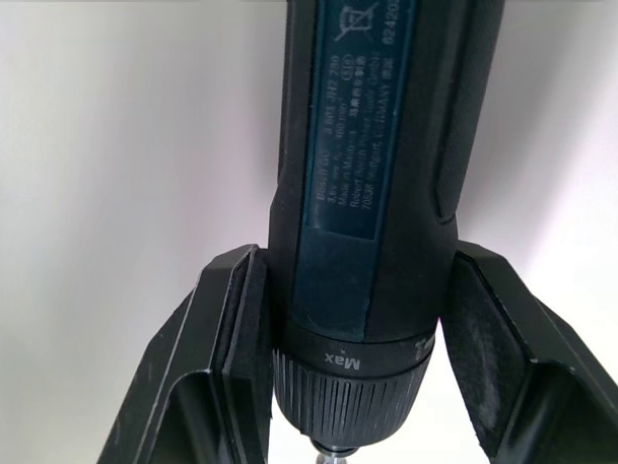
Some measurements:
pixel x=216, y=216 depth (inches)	4.3
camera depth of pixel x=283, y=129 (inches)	2.7
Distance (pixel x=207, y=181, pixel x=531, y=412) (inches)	3.4
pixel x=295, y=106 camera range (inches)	2.6
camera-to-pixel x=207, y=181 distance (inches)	4.1
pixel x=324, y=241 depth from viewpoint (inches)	2.7
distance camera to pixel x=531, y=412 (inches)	2.4
